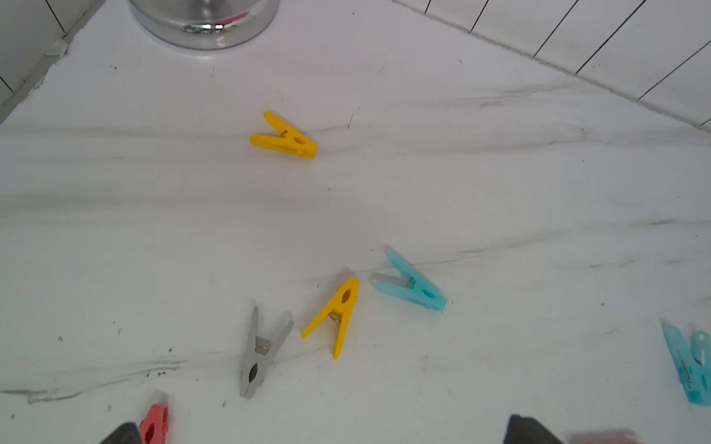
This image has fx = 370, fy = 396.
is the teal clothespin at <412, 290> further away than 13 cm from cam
yes
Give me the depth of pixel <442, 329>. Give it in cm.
Close to 29.5 cm.
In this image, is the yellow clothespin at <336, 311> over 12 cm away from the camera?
yes
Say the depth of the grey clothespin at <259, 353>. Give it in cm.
The camera is 24.9 cm from the grey clothespin at <259, 353>.
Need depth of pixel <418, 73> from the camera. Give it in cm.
The depth is 38.8 cm.
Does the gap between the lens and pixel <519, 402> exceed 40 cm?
no
